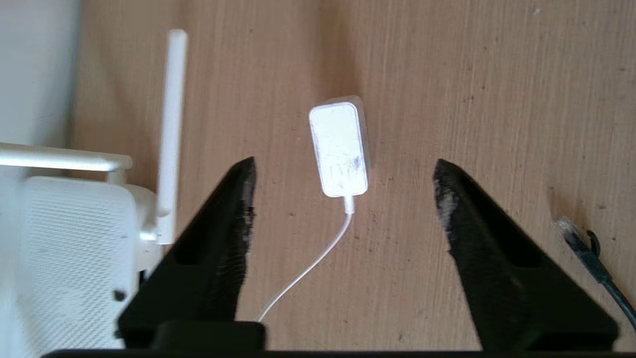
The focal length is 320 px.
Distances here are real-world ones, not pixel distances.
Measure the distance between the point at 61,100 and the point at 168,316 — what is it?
0.334 meters

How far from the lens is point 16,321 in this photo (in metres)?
0.293

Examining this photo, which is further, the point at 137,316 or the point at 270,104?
the point at 270,104

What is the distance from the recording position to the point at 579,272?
20.2 cm

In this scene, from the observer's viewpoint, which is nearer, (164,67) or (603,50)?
(603,50)

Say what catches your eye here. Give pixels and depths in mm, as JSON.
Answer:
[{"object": "router", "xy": [74, 248], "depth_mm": 287}]

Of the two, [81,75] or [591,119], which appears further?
[81,75]

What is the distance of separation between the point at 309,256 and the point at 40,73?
28.3cm

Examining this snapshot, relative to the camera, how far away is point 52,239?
290mm

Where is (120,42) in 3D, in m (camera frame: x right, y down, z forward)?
(-0.179, -0.128, 0.298)

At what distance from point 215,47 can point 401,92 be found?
0.517 ft

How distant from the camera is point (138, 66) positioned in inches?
11.53

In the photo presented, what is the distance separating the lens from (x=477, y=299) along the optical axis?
0.286 feet

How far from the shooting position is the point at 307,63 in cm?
24.9

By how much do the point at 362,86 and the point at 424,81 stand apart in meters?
0.043

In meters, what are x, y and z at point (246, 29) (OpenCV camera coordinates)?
(-0.057, -0.124, 0.263)

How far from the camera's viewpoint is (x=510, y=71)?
0.694 feet

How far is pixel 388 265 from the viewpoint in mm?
236
